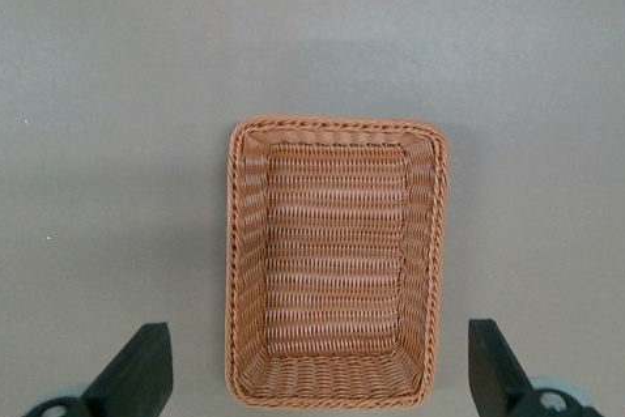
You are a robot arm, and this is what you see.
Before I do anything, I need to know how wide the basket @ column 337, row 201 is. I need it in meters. 0.241
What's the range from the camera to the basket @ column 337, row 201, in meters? 0.624
